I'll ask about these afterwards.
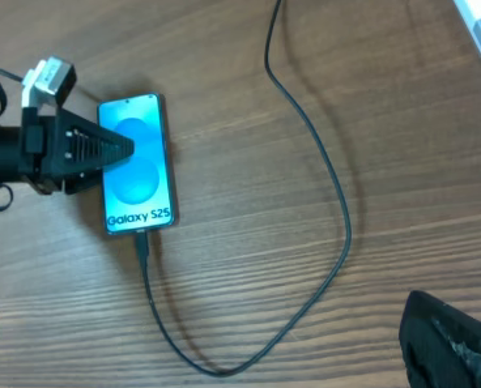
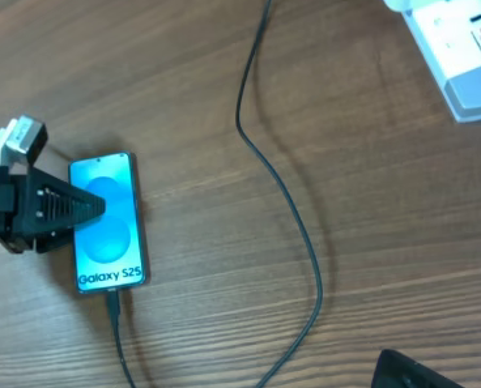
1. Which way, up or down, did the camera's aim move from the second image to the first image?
down
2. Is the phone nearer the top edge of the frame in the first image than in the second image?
yes
